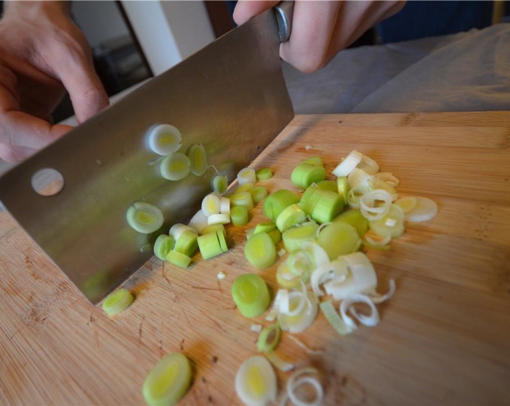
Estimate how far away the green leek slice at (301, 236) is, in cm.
19.9
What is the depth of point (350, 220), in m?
0.200
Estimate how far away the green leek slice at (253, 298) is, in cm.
17.8
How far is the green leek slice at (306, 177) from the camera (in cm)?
24.0
